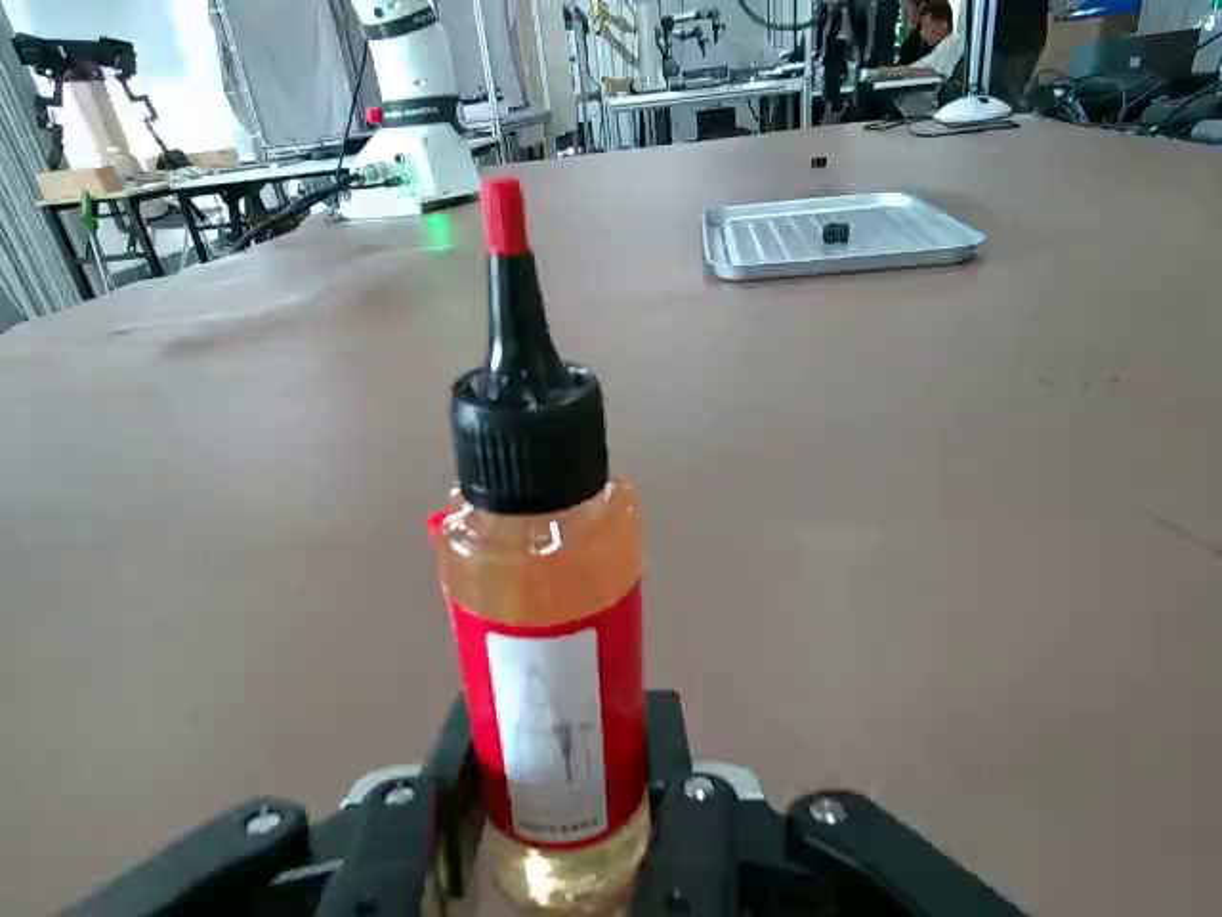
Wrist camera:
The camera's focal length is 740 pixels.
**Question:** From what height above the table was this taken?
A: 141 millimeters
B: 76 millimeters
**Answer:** A: 141 millimeters

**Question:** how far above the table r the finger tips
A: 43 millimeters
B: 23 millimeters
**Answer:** B: 23 millimeters

